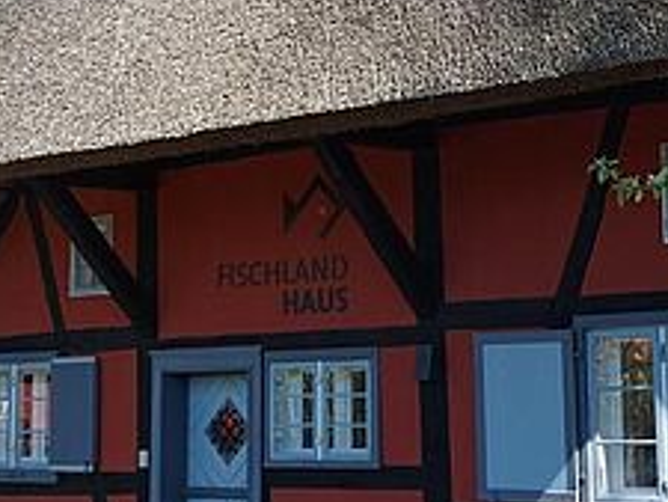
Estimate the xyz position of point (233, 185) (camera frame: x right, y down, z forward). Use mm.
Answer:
(-691, -456, 10998)

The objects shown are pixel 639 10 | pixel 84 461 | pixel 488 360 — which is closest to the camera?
pixel 639 10

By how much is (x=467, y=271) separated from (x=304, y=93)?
1612mm

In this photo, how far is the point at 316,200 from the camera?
10.5 metres

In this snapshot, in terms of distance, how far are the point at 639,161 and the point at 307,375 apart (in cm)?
286

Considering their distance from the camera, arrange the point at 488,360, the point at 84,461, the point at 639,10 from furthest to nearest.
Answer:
the point at 84,461 > the point at 488,360 > the point at 639,10

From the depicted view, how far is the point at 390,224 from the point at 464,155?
2.05 ft

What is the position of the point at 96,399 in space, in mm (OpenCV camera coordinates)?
(-1681, 1051, 11688)

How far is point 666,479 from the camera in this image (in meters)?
8.58

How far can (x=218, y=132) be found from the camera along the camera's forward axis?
9036 mm

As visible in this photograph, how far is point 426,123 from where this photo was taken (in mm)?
9621

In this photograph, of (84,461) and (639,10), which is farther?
(84,461)

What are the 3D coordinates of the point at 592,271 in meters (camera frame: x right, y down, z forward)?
(1.49, 0.13, 8.97)

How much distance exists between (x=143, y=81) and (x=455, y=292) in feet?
7.59

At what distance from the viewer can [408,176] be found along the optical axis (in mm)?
9961

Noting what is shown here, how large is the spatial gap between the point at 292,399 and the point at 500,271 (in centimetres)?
191

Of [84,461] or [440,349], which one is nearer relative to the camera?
[440,349]

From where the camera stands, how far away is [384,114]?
857cm

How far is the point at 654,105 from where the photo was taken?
28.6 feet

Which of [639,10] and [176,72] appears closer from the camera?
[639,10]

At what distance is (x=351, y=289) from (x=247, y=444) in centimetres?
137

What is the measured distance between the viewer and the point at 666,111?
8690 millimetres

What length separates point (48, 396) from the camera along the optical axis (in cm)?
1213
